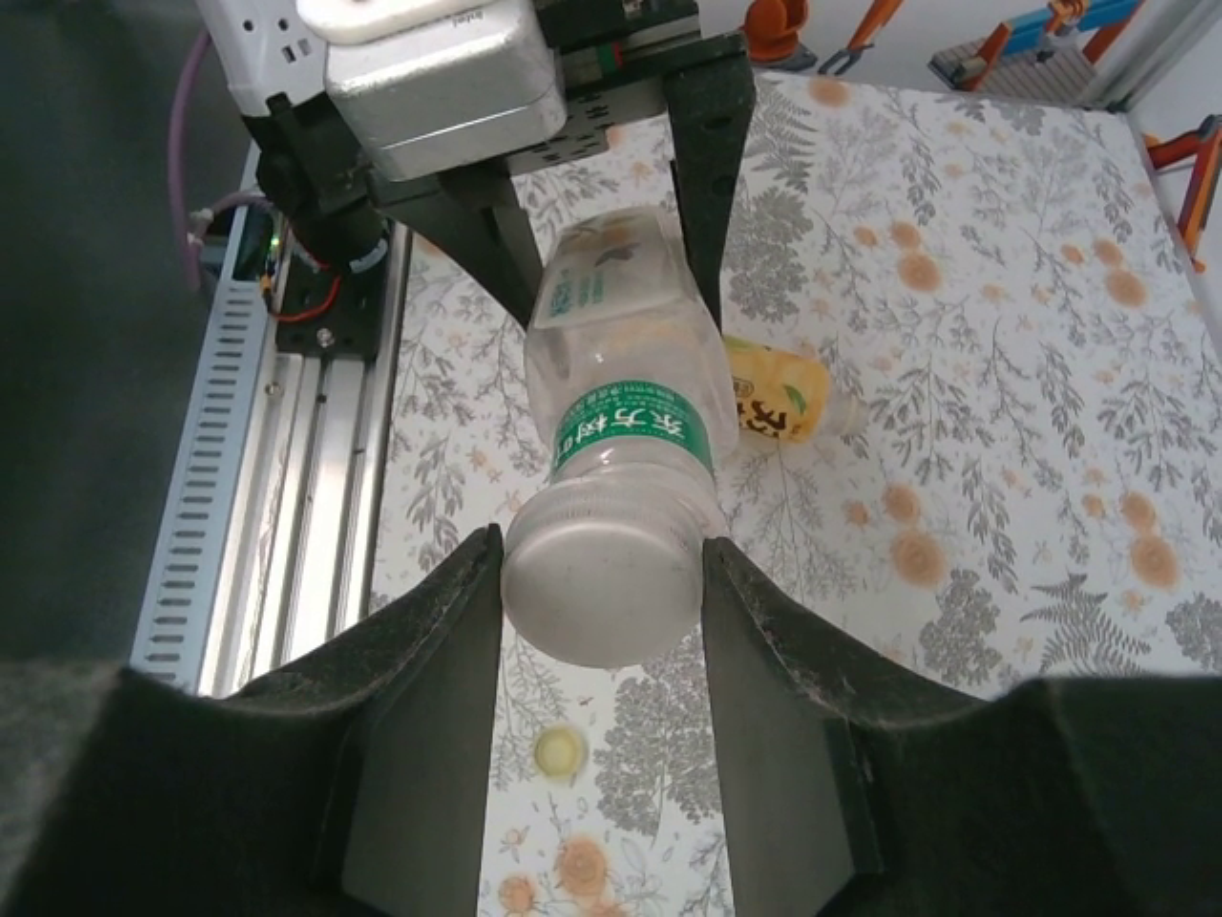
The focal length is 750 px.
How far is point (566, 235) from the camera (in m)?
0.288
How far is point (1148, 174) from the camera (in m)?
0.761
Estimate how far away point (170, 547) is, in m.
0.471
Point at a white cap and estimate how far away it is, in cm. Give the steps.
Location: (600, 574)
Edge pixels: (599, 667), (605, 476)
Span in the image = √((605 - 599)² + (667 - 476)²) = 191 px
Actual span ≈ 3.8 cm
Depth = focal length × actual span / span in the image = 750 × 3.8 / 191 = 14.9 cm
